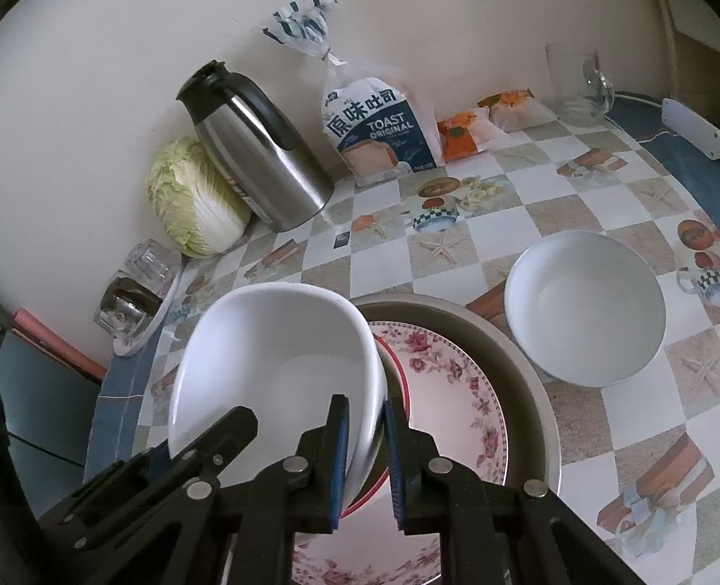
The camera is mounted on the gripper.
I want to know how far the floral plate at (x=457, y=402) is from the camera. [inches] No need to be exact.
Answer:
7
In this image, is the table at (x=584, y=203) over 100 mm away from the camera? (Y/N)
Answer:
Y
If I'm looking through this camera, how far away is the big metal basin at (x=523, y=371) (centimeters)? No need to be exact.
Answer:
15
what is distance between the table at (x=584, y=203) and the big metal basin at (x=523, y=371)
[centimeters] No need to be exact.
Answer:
22
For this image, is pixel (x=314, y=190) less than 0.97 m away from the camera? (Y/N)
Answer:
Y
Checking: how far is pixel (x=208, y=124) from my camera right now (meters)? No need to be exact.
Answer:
0.34
